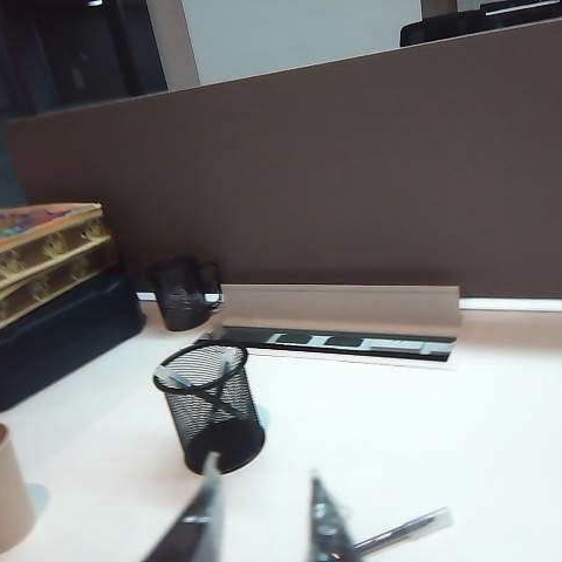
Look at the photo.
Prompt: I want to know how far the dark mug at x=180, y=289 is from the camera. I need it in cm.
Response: 81.8

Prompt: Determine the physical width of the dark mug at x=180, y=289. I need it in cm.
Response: 10.1

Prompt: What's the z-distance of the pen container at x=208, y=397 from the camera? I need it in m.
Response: 0.479

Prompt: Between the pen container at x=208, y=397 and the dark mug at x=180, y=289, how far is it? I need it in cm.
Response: 36.8

